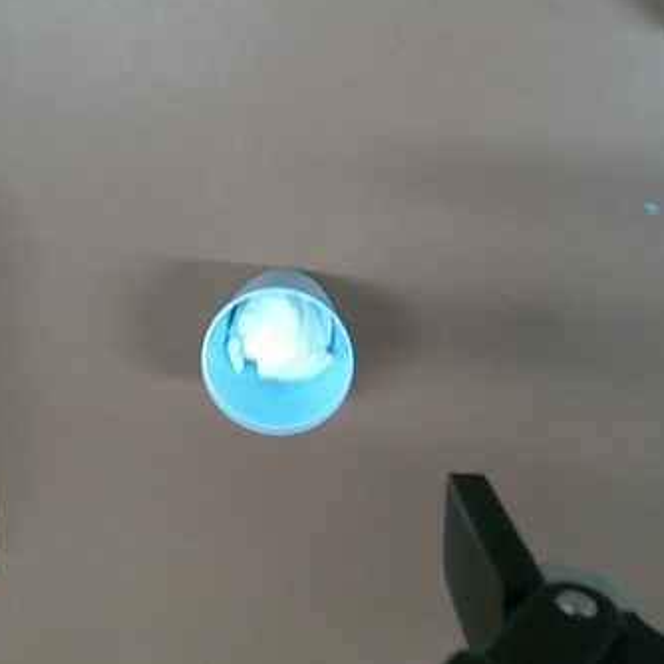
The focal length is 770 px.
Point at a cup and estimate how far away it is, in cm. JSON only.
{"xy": [277, 408], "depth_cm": 41.7}
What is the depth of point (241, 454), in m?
0.489
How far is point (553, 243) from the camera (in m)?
0.453
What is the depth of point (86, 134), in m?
0.453
